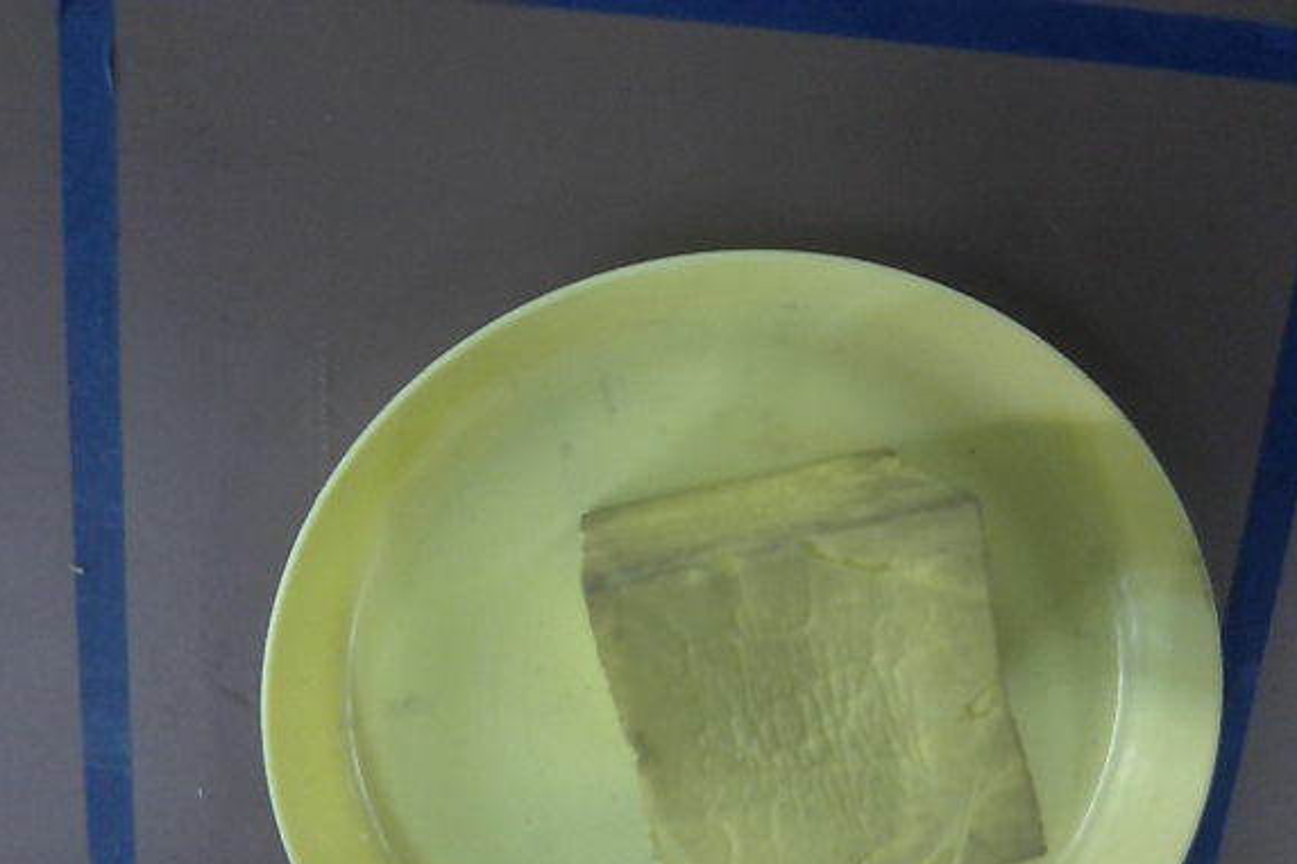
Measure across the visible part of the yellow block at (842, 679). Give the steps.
Actual size ≈ 5.7 cm
Edges: (621, 726), (998, 646)
Size in the image = sqrt((998 - 621)^2 + (726 - 646)^2) = 385 px
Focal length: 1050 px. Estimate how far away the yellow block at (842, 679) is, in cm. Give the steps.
Depth = focal length * actual size / size in the image = 1050 * 5.7 / 385 = 15.5 cm
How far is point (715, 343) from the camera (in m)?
0.197
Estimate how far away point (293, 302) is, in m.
0.199
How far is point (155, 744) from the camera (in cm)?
21.9
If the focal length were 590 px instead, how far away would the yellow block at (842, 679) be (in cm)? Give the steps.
Depth = focal length * actual size / size in the image = 590 * 5.7 / 385 = 8.7 cm
